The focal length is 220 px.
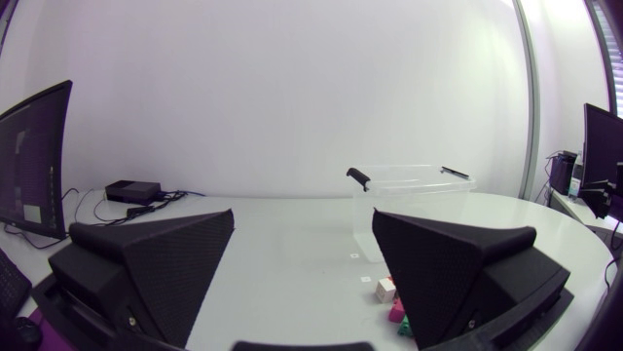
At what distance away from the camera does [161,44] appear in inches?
26.09

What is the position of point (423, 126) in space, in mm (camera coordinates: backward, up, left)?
(-794, 133, -494)

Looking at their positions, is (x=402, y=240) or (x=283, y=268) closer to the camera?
(x=402, y=240)

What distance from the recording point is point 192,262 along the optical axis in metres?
0.065

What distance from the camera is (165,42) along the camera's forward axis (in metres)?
0.663

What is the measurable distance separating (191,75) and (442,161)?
3.545 ft

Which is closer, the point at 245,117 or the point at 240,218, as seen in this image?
the point at 240,218

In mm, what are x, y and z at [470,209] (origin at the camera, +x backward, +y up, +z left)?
(-639, -188, -633)

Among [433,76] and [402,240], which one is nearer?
[402,240]

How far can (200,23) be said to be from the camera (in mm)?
660

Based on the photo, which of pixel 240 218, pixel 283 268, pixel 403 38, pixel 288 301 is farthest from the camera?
pixel 403 38

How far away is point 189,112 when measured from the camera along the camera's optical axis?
729 millimetres

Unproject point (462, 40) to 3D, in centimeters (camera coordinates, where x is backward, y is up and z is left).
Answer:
(-71.3, 55.1, -74.6)

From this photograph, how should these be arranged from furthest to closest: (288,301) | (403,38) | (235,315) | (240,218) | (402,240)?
(403,38) → (240,218) → (288,301) → (235,315) → (402,240)

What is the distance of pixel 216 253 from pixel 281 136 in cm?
69.9

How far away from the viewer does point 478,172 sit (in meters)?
0.854

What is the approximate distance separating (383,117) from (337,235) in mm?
474

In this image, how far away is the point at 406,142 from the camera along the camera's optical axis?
2.638ft

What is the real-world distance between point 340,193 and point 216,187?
18.54 inches

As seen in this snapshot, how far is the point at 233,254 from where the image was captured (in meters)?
0.439

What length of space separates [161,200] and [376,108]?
872 mm

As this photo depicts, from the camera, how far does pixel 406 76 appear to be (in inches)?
29.33

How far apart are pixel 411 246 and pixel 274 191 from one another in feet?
2.485
